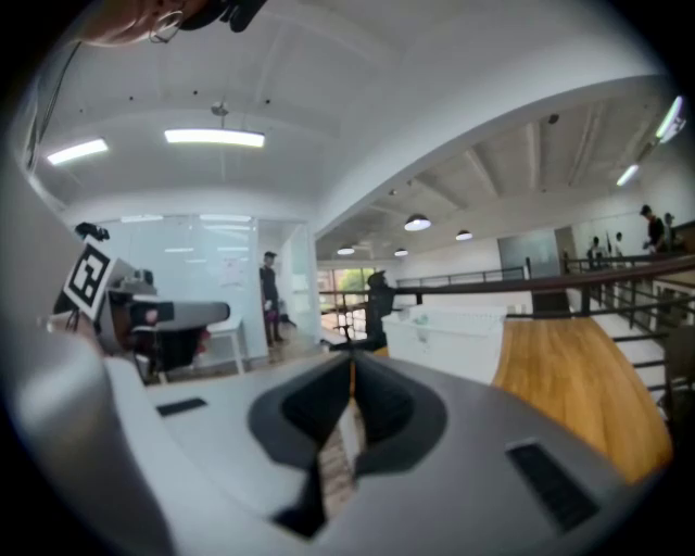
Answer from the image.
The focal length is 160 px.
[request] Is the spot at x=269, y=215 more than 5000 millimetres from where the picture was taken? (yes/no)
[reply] No
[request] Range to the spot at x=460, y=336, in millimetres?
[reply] 327 millimetres
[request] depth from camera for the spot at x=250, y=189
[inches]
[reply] 98.1 inches
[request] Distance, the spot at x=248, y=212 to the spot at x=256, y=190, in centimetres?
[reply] 47.2 centimetres
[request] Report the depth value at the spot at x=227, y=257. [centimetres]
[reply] 223.9 centimetres
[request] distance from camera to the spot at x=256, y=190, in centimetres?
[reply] 255.4 centimetres
